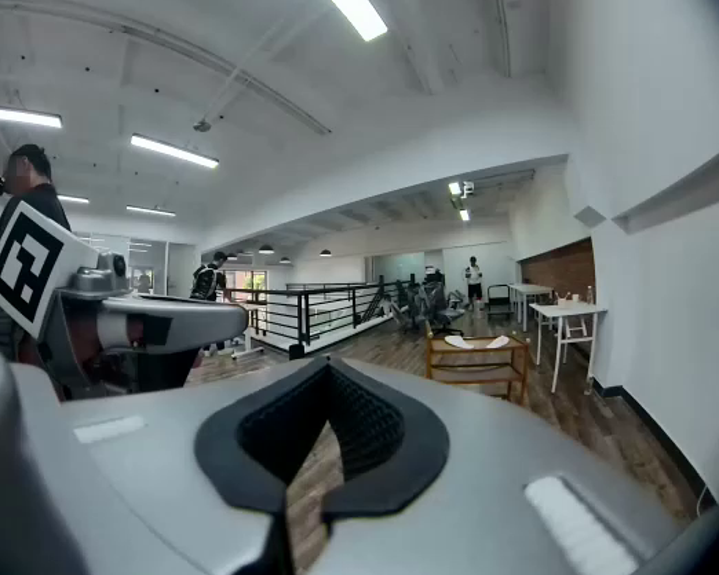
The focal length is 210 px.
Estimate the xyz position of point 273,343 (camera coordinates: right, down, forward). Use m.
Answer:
(-1.432, 0.980, 3.337)

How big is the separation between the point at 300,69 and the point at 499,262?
645.9cm

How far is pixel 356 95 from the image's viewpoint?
202.3cm

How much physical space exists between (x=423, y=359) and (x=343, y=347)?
134.4cm

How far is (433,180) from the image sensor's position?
1.945 m

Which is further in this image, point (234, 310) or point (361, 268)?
point (361, 268)

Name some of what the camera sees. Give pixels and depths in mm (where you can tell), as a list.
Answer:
- rack (475, 366): 1551 mm
- slippers (459, 341): 1443 mm
- railing (317, 311)
- white table (566, 314)

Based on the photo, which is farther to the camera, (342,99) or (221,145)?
(221,145)

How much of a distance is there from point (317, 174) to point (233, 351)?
10.296 feet

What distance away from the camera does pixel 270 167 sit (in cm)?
336.5

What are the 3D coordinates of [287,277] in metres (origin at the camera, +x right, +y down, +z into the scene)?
(-2.192, -0.287, 6.080)

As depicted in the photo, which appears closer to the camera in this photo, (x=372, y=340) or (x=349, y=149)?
(x=349, y=149)

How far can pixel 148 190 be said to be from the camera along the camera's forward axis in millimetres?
3496

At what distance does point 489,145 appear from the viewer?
1.602 metres

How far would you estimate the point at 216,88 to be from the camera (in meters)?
1.523

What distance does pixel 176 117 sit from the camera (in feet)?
5.712

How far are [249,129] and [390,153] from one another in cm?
234.6

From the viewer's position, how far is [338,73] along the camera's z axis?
1.652 meters
